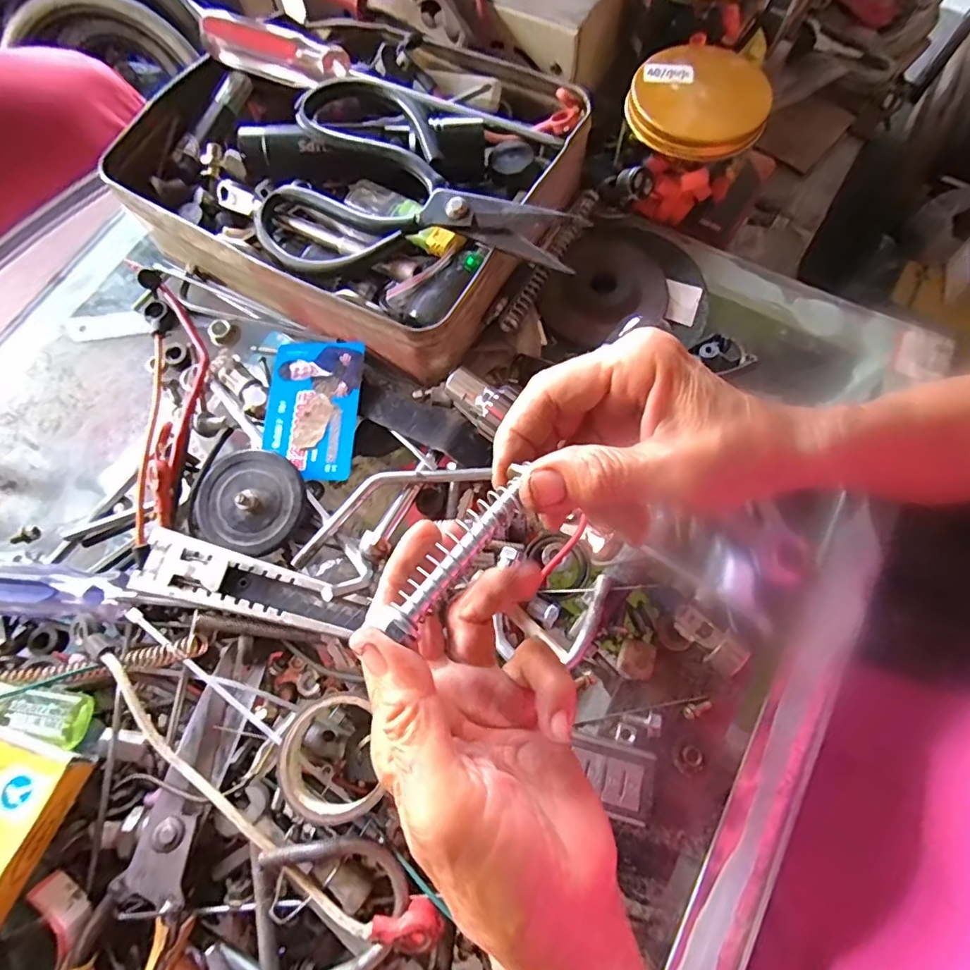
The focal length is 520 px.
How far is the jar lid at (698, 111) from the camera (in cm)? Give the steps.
Endpoints: (623, 104), (772, 104)
True size ≈ 9.1 cm
Apparent size = 772 - 623 = 149 px
Depth = focal length * true size / apparent size = 520 * 9.1 / 149 = 31.8 cm
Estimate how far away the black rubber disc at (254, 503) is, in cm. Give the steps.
Endpoints: (190, 504), (306, 504)
True size ≈ 6.2 cm
Apparent size = 306 - 190 = 116 px
Depth = focal length * true size / apparent size = 520 * 6.2 / 116 = 27.8 cm
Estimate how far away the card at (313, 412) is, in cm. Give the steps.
Endpoints: (324, 341), (307, 481)
True size ≈ 8.2 cm
Apparent size = sqrt((324 - 307)^2 + (481 - 341)^2) = 141 px
Depth = focal length * true size / apparent size = 520 * 8.2 / 141 = 30.2 cm
